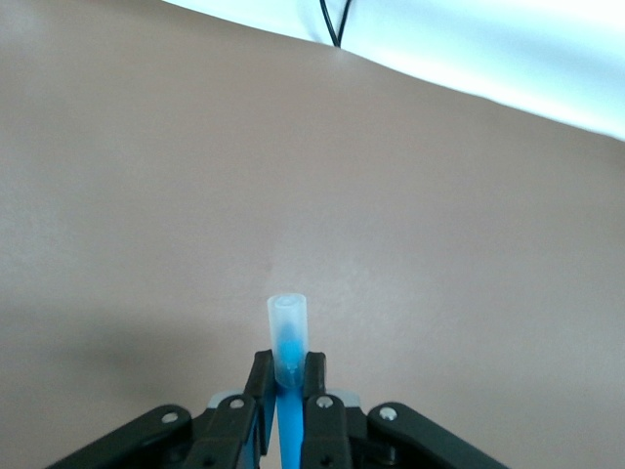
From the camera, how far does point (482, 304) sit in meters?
0.429

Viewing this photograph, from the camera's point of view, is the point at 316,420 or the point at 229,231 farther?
the point at 229,231

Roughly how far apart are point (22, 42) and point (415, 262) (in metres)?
0.478

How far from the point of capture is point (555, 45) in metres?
0.444

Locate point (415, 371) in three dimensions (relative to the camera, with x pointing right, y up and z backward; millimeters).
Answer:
(107, -144, -401)

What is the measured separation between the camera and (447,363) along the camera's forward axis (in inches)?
16.08

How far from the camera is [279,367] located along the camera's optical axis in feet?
0.487

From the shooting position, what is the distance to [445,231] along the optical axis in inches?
17.25

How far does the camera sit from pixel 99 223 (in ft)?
1.218

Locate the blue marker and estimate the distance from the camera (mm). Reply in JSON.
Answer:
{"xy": [287, 337], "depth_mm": 147}

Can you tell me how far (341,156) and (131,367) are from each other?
305mm

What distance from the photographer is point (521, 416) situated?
41.3 cm

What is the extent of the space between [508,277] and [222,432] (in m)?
0.425

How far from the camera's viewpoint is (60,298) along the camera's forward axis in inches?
13.87

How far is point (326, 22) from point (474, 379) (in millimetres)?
438

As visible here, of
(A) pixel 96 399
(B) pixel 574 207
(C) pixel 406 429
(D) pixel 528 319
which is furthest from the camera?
(B) pixel 574 207

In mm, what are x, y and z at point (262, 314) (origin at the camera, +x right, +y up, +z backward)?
(-53, -79, -383)

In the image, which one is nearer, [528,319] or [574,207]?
[528,319]
